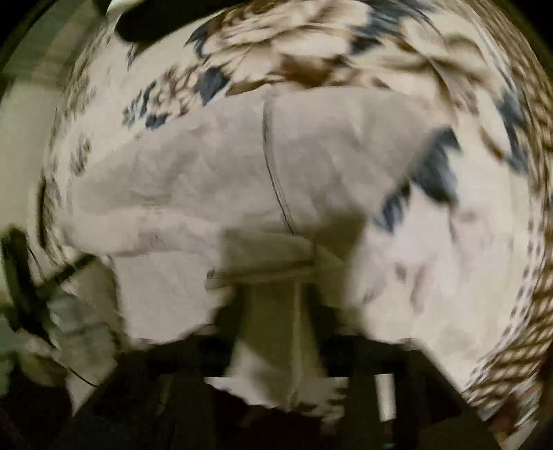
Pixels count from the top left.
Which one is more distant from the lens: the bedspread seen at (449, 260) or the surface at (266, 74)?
the surface at (266, 74)
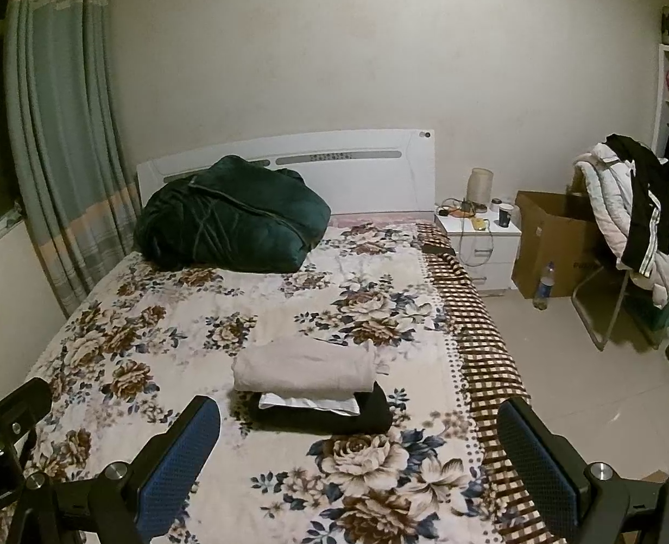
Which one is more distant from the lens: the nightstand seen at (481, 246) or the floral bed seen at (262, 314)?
the nightstand
